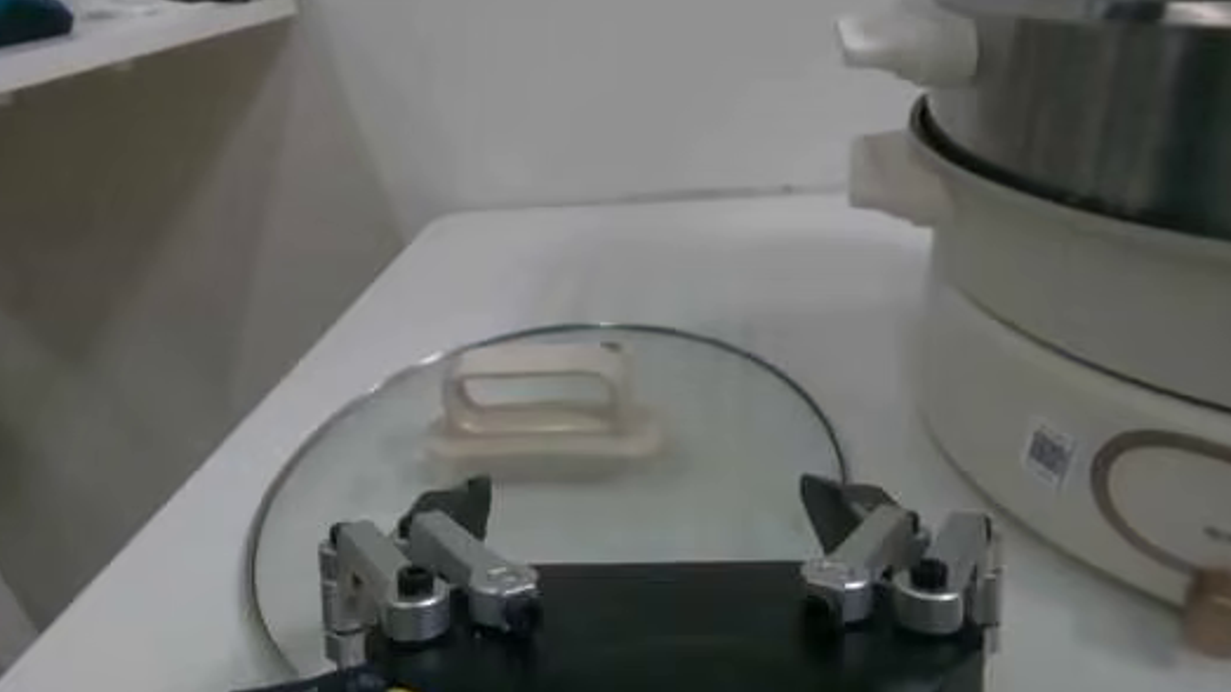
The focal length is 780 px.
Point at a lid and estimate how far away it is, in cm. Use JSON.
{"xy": [676, 488], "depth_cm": 36.1}
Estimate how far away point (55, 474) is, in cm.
100.6
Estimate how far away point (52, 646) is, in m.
0.325
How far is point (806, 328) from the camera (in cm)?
47.9
